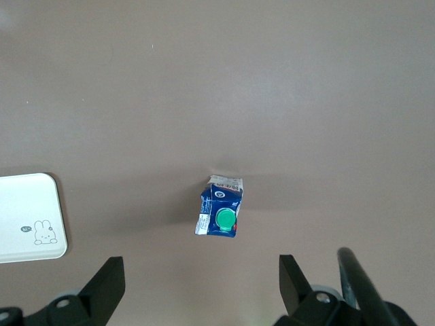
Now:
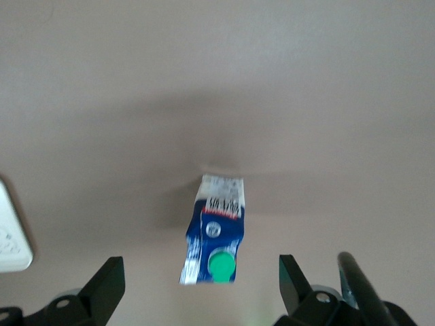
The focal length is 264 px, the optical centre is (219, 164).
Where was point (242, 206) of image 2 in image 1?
[241, 188]
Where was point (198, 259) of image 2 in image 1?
[209, 213]
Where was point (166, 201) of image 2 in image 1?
[181, 198]
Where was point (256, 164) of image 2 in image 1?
[252, 167]
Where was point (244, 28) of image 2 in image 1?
[241, 69]
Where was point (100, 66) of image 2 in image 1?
[139, 93]
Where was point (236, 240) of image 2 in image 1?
[236, 202]
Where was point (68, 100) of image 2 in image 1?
[114, 118]
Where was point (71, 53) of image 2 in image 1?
[120, 85]
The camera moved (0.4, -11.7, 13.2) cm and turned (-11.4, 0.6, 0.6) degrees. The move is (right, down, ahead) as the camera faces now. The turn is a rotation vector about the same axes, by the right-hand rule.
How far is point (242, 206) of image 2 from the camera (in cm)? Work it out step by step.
Same point in image 1: (241, 188)
Lens distortion: small
Corrected for the turn = (241, 188) rotated by (11.4, -0.6, -0.6) degrees = (238, 135)
Shift in y = 135 - 206 = -71 px
Pixels from centre = 135 - 164 = -29 px
Depth = (focal length * move down - pixels from centre * move ahead) / shift = (264 * (-11.7) - (-29) * 13.2) / (-71) = (-3088.8 - (-382.8)) / (-71) = -2706 / (-71) = 38.1 cm
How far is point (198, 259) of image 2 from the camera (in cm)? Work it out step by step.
Same point in image 1: (209, 213)
Lens distortion: small
Corrected for the turn = (209, 213) rotated by (11.4, -0.6, -0.6) degrees = (207, 160)
Shift in y = 160 - 259 = -99 px
Pixels from centre = 160 - 164 = -4 px
Depth = (focal length * move down - pixels from centre * move ahead) / shift = (264 * (-11.7) - (-4) * 13.2) / (-99) = (-3088.8 - (-52.8)) / (-99) = -3036 / (-99) = 30.7 cm
